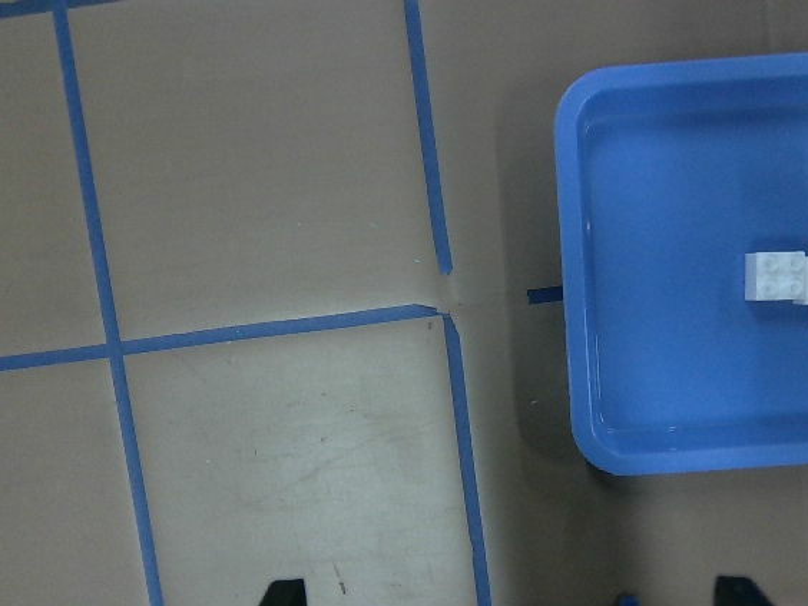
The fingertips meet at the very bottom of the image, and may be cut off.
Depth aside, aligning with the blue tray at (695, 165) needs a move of 14.8 cm to the right and 15.0 cm up.
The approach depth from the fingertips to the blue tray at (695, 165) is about 31.2 cm.
